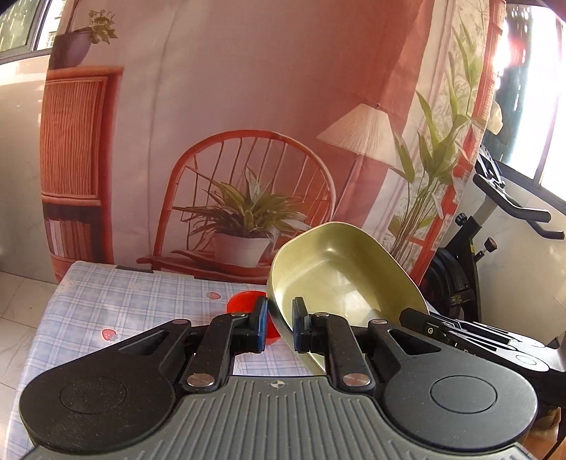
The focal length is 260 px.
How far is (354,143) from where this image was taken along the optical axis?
1.911 ft

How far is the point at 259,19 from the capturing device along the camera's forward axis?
15.40 inches

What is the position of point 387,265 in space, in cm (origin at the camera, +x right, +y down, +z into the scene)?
(9.8, 2.4, 22.2)

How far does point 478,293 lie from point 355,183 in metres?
0.67

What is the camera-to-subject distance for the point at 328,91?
0.50 metres

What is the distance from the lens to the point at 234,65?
435 millimetres

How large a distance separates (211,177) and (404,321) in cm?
46.9

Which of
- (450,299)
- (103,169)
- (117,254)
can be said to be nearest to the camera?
(103,169)

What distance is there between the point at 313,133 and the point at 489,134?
1.19 meters

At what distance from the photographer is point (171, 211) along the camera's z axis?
56.0 cm

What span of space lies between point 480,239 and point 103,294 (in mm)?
1205

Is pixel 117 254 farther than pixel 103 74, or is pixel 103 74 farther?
pixel 117 254

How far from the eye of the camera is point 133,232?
1.833 feet

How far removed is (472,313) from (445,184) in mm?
501

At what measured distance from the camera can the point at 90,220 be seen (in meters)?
0.50

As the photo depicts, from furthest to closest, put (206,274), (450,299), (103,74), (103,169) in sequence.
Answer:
(450,299), (206,274), (103,169), (103,74)

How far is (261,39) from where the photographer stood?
416mm

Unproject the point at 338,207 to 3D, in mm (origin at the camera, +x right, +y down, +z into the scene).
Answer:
(156, -81, 671)

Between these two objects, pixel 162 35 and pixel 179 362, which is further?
pixel 162 35

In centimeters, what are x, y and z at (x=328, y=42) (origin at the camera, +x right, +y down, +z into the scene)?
(10.8, -41.8, 44.3)

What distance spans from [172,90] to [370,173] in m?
0.51

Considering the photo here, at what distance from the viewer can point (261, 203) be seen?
60.8cm

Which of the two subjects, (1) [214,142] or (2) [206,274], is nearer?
(1) [214,142]
